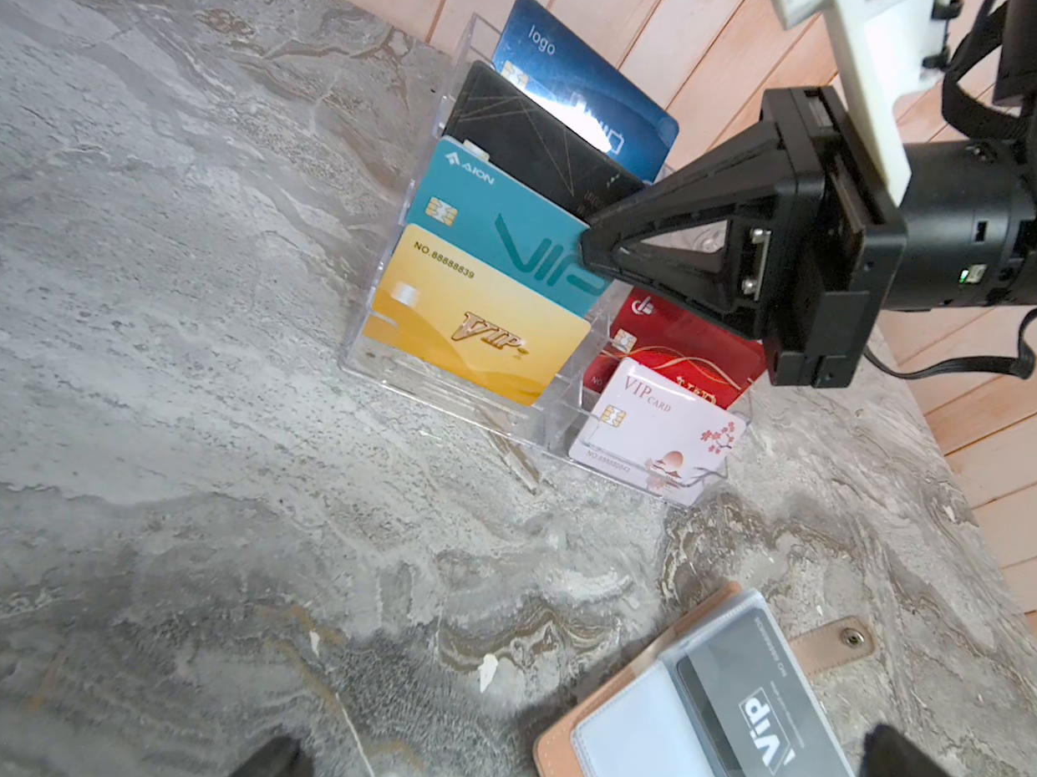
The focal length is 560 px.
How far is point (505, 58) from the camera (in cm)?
21.5
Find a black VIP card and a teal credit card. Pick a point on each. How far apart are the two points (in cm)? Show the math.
Black VIP card: at (532, 146), depth: about 21.9 cm
Teal credit card: at (476, 205), depth: about 21.6 cm
Difference in the image plane: about 3.1 cm
Depth difference = 21.9 - 21.6 = 0.3 cm
Straight-line distance = sqrt(difference in the image plane^2 + depth difference^2) = sqrt(3.1^2 + 0.3^2) = 3.1 cm
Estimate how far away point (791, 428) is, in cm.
44.8
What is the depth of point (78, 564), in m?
0.156
